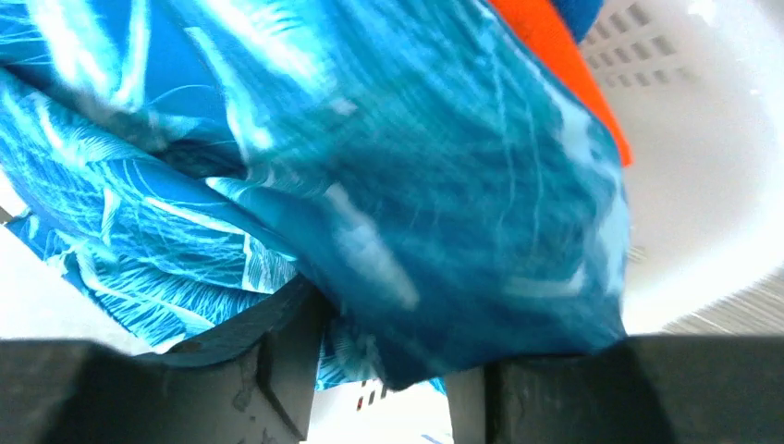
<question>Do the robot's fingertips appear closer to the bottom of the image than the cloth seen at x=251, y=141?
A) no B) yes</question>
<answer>B</answer>
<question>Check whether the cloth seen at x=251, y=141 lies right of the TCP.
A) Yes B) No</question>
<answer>B</answer>
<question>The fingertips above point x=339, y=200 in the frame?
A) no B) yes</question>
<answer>A</answer>
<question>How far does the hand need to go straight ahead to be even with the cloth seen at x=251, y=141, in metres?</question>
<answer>0.006 metres</answer>
